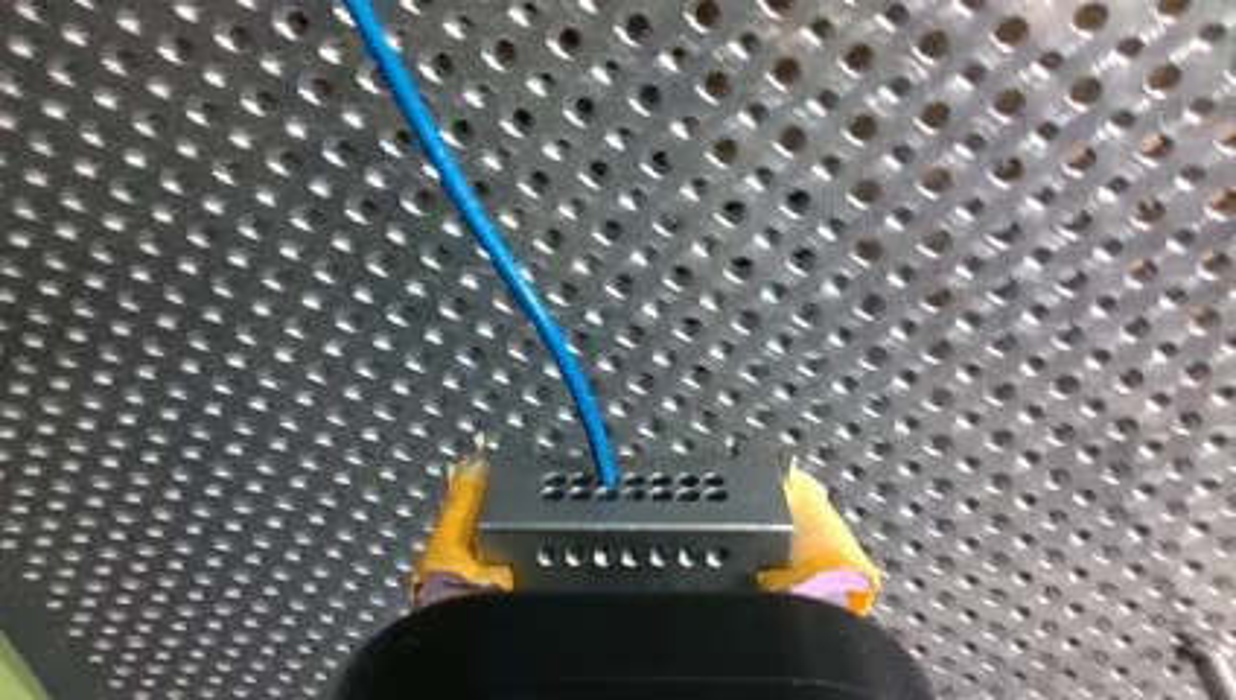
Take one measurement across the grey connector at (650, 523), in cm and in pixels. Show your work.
Real size ≈ 4.2 cm
Edge pixels: (480, 510), (791, 534)
Apparent size = √((791 - 480)² + (534 - 510)²) = 312 px
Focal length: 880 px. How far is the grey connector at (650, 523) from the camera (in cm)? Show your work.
Distance from the camera = focal length · real size / apparent size = 880 · 4.2 / 312 = 11.8 cm
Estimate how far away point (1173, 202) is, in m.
0.258
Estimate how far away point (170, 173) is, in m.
0.296
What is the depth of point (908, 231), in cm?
27.2
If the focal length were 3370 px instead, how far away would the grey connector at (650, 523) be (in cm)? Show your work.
Distance from the camera = focal length · real size / apparent size = 3370 · 4.2 / 312 = 45.4 cm
